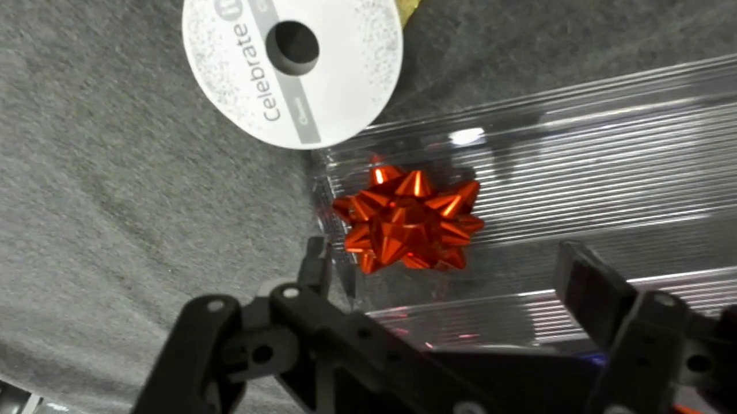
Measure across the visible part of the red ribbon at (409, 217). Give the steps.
Physical span: about 6.0 cm
Endpoints: (344, 221), (472, 214)
Span in the image = sqrt((472 - 344)^2 + (221 - 214)^2) = 128 px
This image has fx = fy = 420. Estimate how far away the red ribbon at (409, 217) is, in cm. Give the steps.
Distance from the camera = focal length * physical span / span in the image = 420 * 6.0 / 128 = 19.7 cm
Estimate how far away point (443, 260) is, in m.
0.196
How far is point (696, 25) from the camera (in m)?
0.161
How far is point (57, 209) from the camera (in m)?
0.232
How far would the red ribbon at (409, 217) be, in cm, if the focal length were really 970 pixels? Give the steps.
Distance from the camera = focal length * physical span / span in the image = 970 * 6.0 / 128 = 45.5 cm
